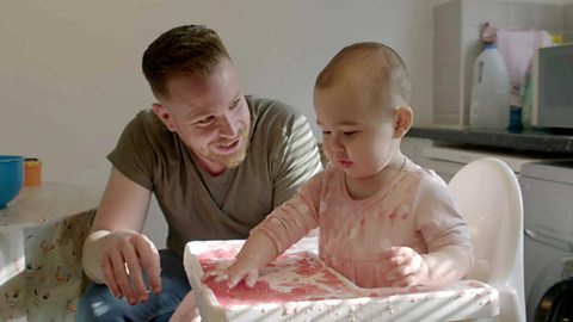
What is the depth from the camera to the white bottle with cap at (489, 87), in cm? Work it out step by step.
Edge pixels: (492, 44), (488, 129)
True size across the line of sight ~ 36.8 cm
Size in the image = sqrt((492 - 488)**2 + (129 - 44)**2) = 85 px
Focal length ~ 590 px
Depth = focal length * true size / size in the image = 590 * 36.8 / 85 = 255.4 cm
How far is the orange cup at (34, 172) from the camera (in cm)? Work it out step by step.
Edge pixels: (33, 157), (33, 186)
True size across the line of sight ~ 9.0 cm
Size in the image = 186 - 157 = 29 px
Depth = focal length * true size / size in the image = 590 * 9.0 / 29 = 183.1 cm
